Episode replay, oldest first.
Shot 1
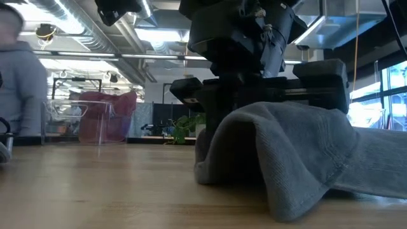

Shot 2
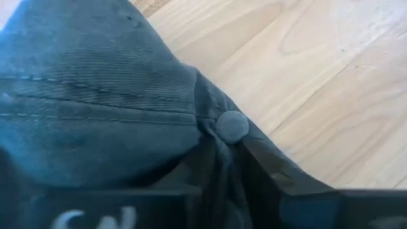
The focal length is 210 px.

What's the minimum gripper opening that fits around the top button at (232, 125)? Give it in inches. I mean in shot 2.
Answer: 0.5 inches
